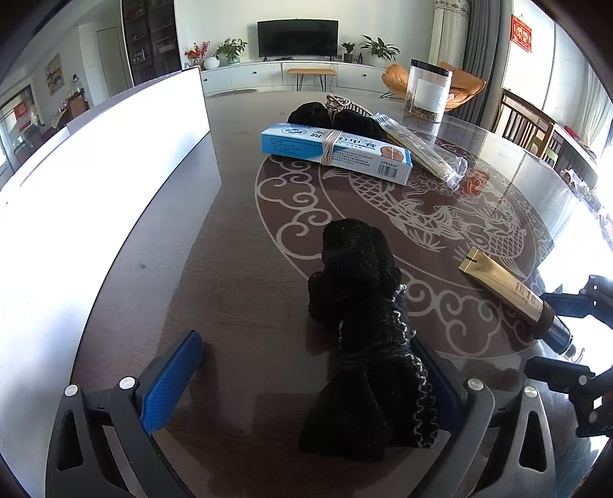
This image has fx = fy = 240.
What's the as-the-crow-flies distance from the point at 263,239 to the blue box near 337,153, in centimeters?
~10.8 cm.
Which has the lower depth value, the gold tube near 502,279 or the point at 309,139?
The gold tube near 502,279.
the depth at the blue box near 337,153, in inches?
~7.6 in.
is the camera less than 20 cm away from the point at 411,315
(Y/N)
Y.
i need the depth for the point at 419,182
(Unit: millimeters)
~202 mm.
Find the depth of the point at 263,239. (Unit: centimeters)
~15.6 cm.
